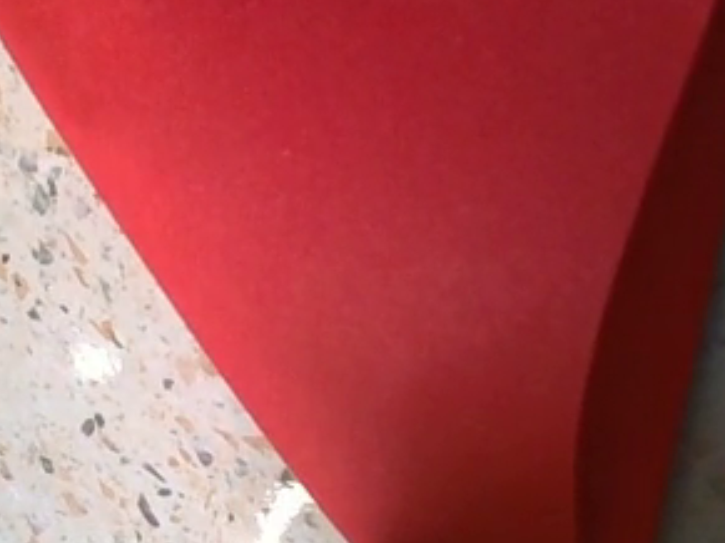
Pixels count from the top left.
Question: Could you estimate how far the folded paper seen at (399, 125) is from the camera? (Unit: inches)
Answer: About 2.8 in

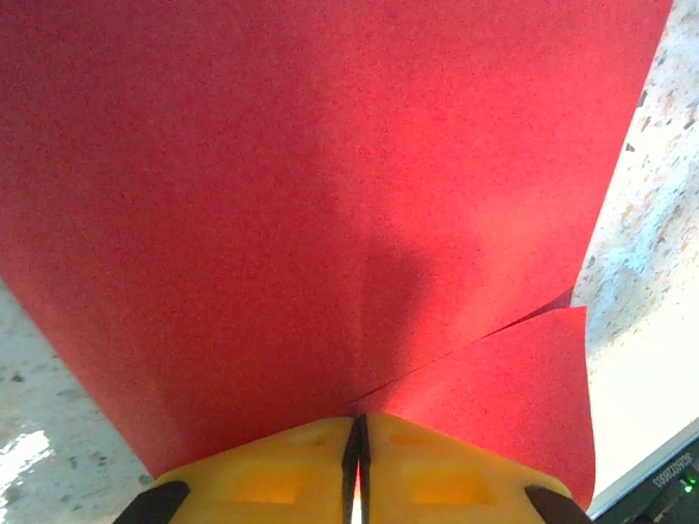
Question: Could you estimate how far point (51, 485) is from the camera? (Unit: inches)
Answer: About 2.4 in

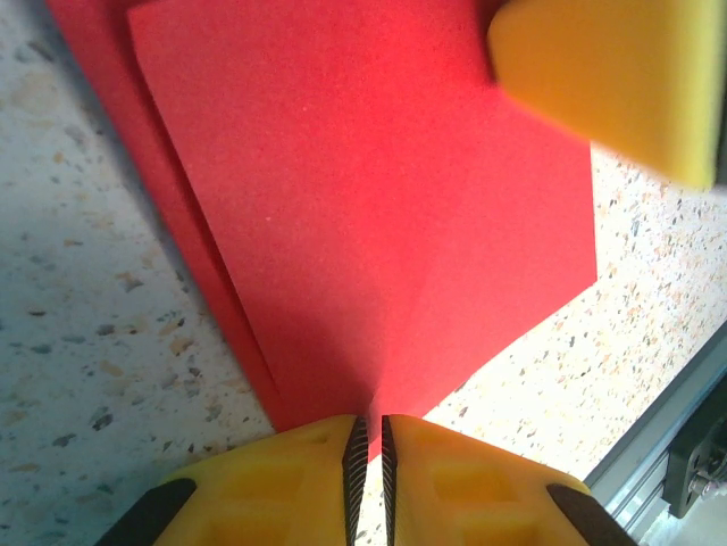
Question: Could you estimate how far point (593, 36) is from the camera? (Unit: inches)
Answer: About 2.3 in

